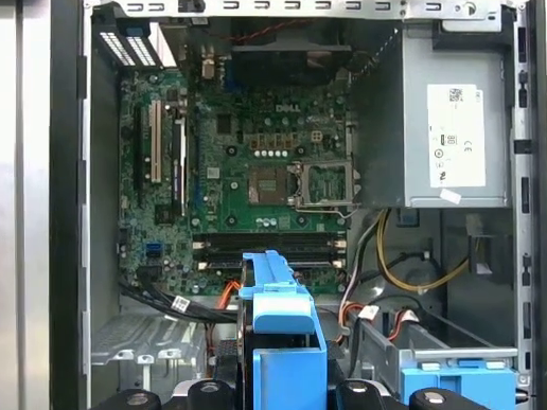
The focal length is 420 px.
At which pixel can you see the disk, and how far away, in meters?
(283, 346), 0.130 meters

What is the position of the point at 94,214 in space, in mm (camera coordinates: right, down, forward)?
(-157, 8, 360)

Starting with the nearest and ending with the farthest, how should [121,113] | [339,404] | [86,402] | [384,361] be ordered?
[339,404] < [86,402] < [384,361] < [121,113]

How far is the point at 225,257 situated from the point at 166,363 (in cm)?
14.7

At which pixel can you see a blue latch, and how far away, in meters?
(463,378), 0.310 meters

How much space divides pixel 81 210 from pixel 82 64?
105mm

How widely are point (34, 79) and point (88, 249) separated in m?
0.27

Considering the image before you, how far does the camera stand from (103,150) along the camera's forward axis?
0.39m

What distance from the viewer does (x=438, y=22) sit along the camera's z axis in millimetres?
315

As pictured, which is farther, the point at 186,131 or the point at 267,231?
the point at 267,231

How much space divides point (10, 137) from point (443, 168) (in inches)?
17.48

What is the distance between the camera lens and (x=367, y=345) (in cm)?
38.2

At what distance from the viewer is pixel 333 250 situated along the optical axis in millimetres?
450

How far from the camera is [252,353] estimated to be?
0.12m

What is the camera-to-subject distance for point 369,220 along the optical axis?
46.9 cm

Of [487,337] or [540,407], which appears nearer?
[540,407]

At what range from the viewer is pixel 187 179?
1.239 ft

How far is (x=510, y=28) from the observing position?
1.038 ft

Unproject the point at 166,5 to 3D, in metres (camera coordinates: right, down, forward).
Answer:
(-0.076, -0.142, 0.292)
